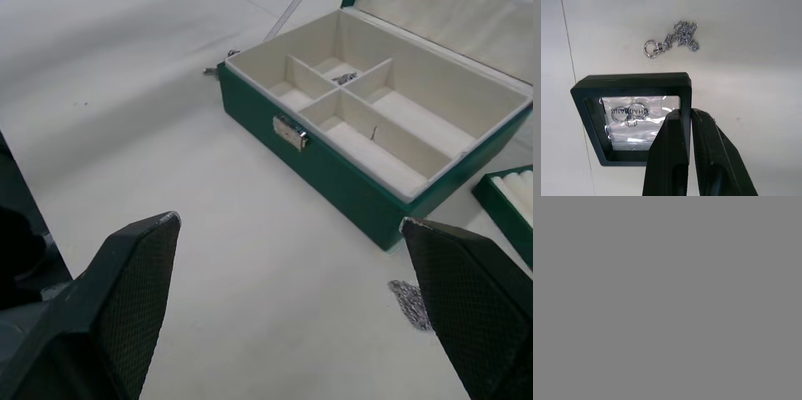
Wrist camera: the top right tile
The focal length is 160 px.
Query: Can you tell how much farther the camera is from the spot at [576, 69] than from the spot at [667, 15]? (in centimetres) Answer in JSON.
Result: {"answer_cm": 4.0}
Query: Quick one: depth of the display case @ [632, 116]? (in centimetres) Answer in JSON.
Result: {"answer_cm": 11.0}
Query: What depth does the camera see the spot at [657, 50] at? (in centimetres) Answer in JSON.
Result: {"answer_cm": 19.9}
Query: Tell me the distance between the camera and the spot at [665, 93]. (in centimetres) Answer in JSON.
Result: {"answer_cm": 9.2}
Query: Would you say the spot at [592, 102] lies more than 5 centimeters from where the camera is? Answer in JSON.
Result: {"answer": true}
